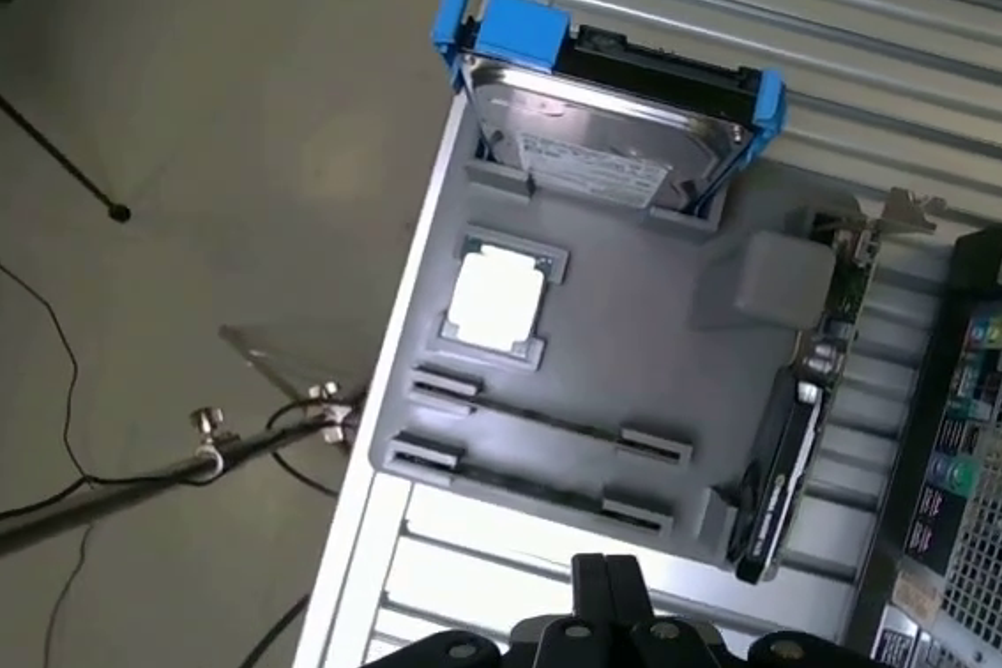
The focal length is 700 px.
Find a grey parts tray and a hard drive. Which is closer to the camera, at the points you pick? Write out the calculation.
Grey parts tray: at (605, 421), depth ~ 36.4 cm
Hard drive: at (612, 121), depth ~ 23.4 cm
Compare the depths: 23.4 < 36.4
Closer to the camera: hard drive
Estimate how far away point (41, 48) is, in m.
1.282
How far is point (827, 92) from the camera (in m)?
0.376
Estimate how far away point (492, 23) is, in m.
0.218
